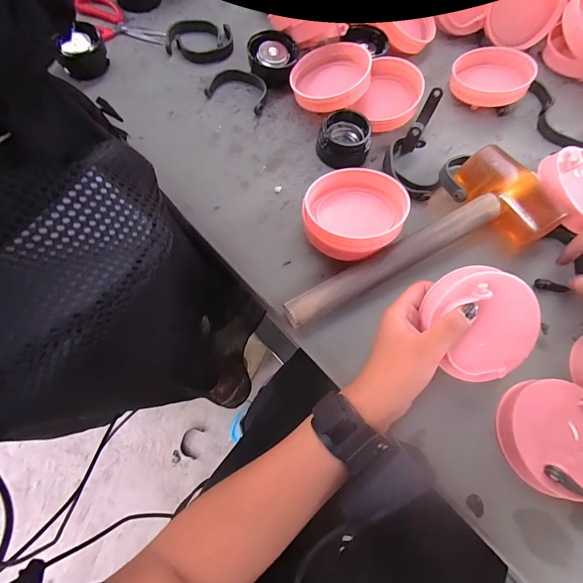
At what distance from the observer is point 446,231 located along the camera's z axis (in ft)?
1.070

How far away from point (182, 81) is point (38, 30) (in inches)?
10.91

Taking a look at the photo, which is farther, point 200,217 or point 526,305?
point 200,217

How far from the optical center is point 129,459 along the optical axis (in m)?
0.906

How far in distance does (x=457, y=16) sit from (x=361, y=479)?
22.92 inches

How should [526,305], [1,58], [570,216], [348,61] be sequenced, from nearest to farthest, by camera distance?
[1,58]
[526,305]
[570,216]
[348,61]

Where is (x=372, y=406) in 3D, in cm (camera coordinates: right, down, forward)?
(6.2, 8.8, 25.3)

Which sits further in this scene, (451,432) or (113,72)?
(113,72)

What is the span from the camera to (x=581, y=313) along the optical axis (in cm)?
34.5

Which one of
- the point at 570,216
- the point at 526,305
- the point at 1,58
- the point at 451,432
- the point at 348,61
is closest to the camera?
the point at 1,58

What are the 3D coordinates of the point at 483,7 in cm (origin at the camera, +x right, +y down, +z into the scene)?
(25.4, -37.4, 43.7)

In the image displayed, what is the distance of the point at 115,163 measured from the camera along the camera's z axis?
149 millimetres

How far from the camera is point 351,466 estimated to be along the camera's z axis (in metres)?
0.261

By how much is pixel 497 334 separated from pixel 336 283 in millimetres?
140

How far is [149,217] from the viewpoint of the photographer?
0.509 ft

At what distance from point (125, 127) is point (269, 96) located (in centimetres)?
17.5

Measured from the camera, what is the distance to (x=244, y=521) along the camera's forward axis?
0.257m

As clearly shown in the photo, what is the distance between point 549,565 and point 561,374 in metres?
0.163

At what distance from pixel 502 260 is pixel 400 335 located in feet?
0.590

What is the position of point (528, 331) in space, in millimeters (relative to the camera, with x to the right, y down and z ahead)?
(197, 33, 275)

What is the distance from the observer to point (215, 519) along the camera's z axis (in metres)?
0.257

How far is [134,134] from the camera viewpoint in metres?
0.376

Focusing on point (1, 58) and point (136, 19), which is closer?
point (1, 58)
